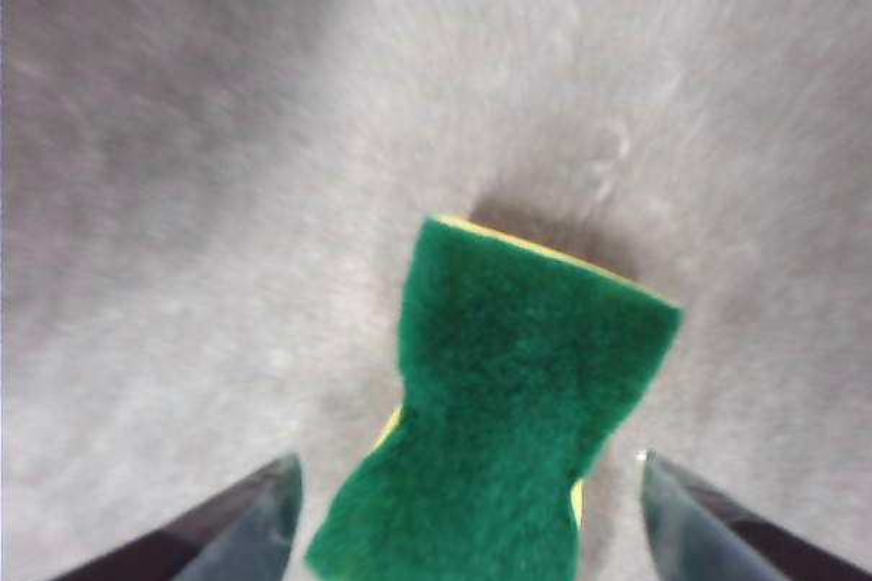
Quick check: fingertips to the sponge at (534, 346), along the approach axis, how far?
I'd say 3.0 centimetres.
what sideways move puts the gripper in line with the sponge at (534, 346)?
It comes to 1.5 centimetres right.
